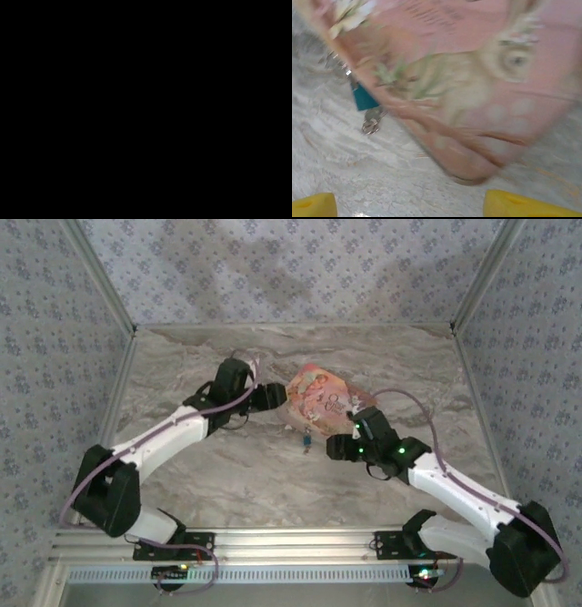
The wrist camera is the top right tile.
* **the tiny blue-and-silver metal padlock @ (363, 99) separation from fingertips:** 12.3 centimeters.
